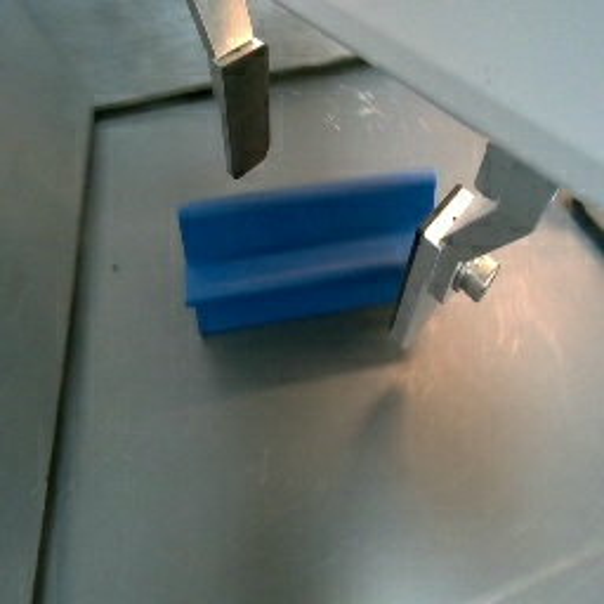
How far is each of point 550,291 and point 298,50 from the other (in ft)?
0.638

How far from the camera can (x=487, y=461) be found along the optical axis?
0.429 ft

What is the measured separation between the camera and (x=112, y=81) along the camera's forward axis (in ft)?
0.784

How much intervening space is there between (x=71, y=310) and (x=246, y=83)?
10.7cm

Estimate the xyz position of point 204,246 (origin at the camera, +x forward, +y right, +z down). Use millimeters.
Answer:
(141, -35, -17)

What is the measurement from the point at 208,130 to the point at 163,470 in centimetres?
16.6

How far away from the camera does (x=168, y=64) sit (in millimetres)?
244

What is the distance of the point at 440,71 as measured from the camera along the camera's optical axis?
61mm

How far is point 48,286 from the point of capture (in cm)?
15.3

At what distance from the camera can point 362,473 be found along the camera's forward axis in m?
0.129

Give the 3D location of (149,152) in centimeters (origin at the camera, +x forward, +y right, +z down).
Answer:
(22.6, -8.9, -7.0)

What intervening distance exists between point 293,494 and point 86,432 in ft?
0.261

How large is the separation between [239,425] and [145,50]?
0.205 metres

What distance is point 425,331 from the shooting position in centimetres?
15.8

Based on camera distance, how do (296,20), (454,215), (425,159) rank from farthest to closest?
(296,20) → (425,159) → (454,215)

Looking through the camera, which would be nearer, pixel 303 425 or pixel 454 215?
pixel 454 215

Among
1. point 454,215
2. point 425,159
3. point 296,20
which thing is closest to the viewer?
point 454,215

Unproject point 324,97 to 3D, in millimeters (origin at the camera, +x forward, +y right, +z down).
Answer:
(256, 20, -108)

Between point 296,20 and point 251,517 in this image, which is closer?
point 251,517

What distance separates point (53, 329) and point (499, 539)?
172 millimetres

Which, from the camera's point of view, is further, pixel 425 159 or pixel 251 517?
pixel 425 159

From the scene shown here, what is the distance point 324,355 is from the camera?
15.3 centimetres

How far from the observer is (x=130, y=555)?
11.7cm
